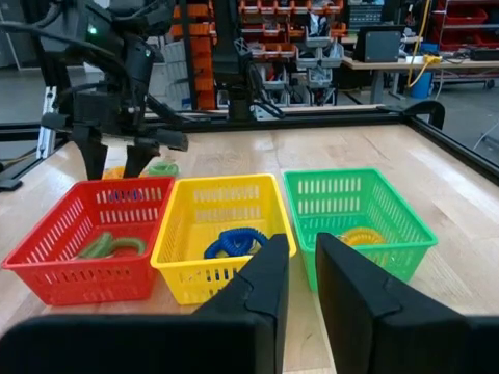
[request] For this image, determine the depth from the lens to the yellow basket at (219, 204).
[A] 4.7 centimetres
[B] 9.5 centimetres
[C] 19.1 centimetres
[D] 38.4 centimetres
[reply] [D] 38.4 centimetres
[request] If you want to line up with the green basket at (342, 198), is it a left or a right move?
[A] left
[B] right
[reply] [B] right
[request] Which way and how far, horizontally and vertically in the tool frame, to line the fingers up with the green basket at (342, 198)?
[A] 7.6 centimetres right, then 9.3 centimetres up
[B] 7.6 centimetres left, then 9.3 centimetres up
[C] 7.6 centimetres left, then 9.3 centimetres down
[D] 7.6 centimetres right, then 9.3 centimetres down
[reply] [D] 7.6 centimetres right, then 9.3 centimetres down
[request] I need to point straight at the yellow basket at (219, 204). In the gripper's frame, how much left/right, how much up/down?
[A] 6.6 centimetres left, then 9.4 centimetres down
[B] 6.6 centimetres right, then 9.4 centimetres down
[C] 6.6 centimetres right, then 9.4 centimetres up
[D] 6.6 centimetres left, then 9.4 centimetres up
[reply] [A] 6.6 centimetres left, then 9.4 centimetres down
